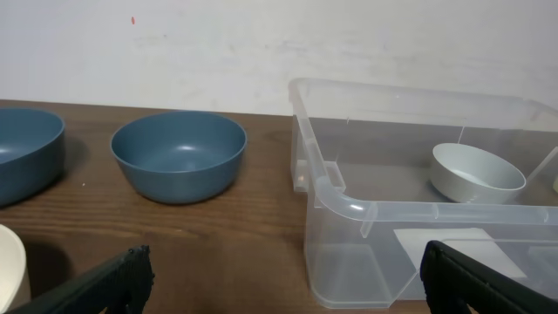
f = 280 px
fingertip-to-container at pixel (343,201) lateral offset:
Right 4.1 cm
